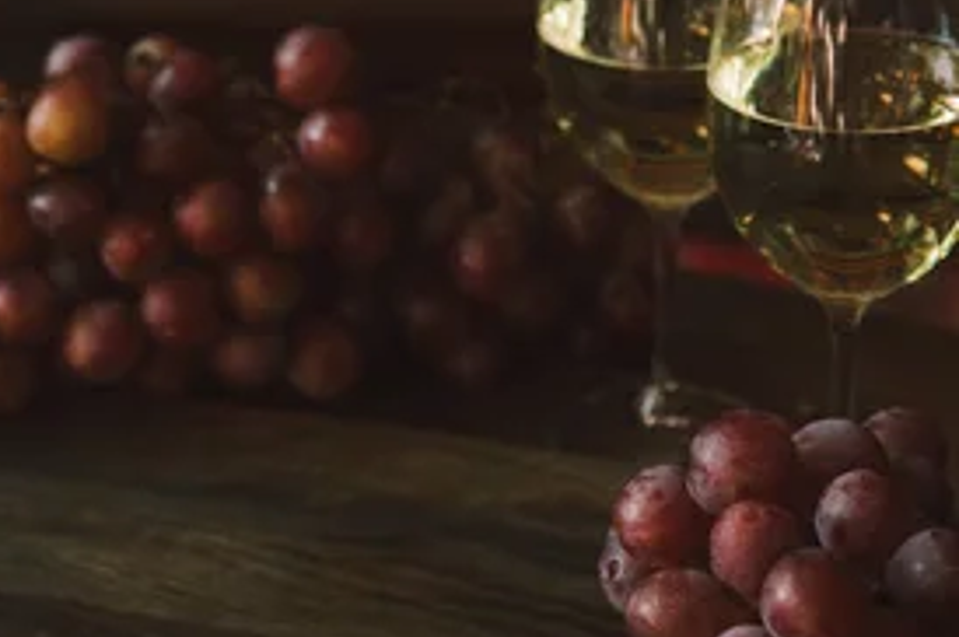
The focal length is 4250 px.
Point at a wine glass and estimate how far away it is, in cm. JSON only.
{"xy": [649, 22], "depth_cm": 137.5}
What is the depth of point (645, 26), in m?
1.376
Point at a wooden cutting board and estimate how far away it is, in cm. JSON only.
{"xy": [194, 607], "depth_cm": 127.7}
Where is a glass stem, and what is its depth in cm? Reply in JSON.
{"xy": [663, 288], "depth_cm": 140.9}
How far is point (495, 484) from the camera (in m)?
1.345
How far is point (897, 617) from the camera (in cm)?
114.8
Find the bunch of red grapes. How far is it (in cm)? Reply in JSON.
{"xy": [218, 243], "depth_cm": 140.8}
